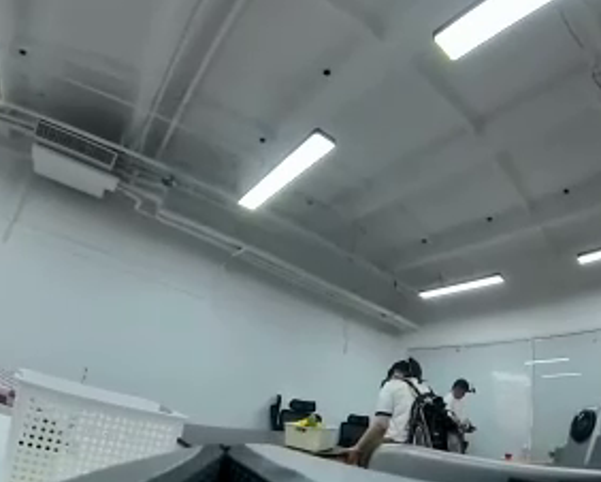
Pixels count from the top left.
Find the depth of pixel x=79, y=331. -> 292 centimeters.
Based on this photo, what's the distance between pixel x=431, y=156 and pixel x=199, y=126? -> 264 centimeters.
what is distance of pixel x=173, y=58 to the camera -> 238 centimeters.
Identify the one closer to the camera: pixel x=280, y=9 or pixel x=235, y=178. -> Pixel x=280, y=9.
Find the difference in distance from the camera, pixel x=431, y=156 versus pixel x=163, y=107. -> 58 centimeters.
